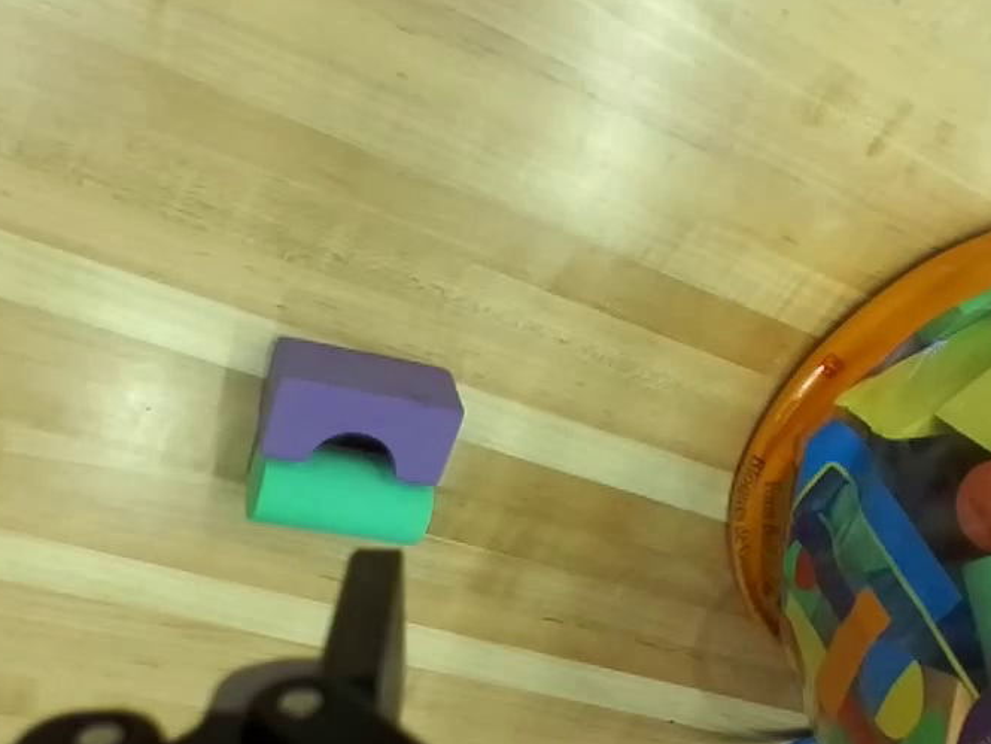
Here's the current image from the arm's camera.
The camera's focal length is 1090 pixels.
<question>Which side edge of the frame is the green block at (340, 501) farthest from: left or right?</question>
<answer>Right</answer>
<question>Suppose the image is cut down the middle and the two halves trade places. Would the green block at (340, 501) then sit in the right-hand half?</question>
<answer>Yes</answer>
